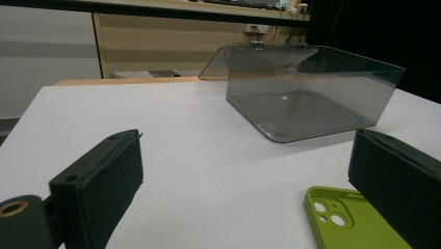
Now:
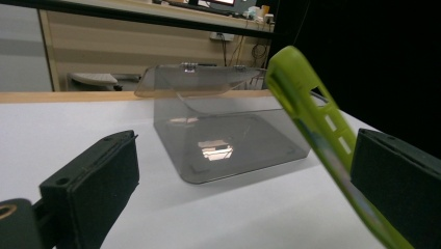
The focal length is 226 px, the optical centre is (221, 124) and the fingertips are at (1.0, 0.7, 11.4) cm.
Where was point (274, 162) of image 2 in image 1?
[346, 128]
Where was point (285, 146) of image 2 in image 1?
[352, 117]
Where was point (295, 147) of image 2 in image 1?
[362, 118]
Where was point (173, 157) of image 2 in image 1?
[254, 122]
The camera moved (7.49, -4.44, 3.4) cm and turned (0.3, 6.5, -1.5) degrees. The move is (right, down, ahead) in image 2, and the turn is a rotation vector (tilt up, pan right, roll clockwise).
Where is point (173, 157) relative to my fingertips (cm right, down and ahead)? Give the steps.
In image 1: (254, 122)
Lens distortion: small
Without the rotation = (254, 122) rotated by (-0.3, -6.5, 1.5) degrees = (228, 124)
Disparity in x = 228 − 173 = 55 px
Pixels from centre = 228 − 221 = 7 px
Depth = (focal length × move right − pixels from centre × move ahead) / disparity = (226 × 7.49 − 7 × 3.4) / 55 = (1692.74 − 23.8) / 55 = 1668.94 / 55 = 30.3 cm
Right of the camera = (x − centre x) × depth / focal length = (173 − 221) × 30.3 / 226 = -6.4 cm
Down from the camera = (y − centre y) × depth / focal length = (157 − 124) × 30.3 / 226 = 4.4 cm
Offset = (right, down, depth) − fingertips = (-6.4, 4.4, 30.3) − (1.0, 0.7, 11.4) = (-7.4, 3.7, 18.9) cm
Between the fingers? no
